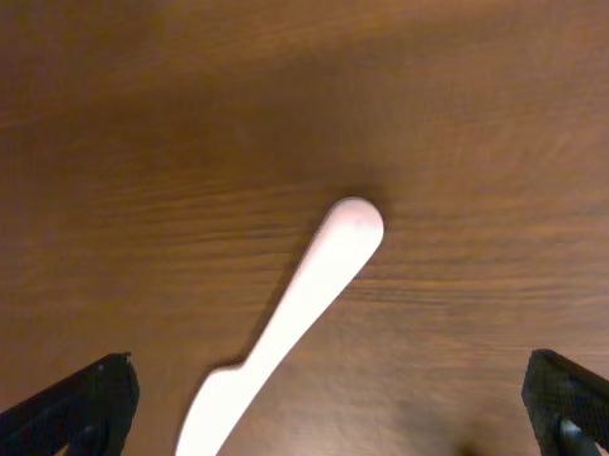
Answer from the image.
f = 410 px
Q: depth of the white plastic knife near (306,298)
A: 16.9 centimeters
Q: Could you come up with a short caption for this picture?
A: Pale utensil on a brown tabletop
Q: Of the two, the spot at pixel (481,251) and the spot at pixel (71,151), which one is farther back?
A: the spot at pixel (71,151)
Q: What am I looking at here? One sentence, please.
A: A slim, whitish utensil-like object with a rounded end lies on a shiny brown wood-grain surface, with dark gripper tips showing in the lower corners.
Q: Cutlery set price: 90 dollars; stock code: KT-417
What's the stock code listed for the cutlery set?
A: KT-417
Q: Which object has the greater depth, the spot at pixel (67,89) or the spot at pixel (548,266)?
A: the spot at pixel (67,89)
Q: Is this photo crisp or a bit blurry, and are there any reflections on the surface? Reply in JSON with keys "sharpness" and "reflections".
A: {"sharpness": "a bit blurry", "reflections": true}
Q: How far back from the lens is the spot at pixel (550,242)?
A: 13.0 centimeters
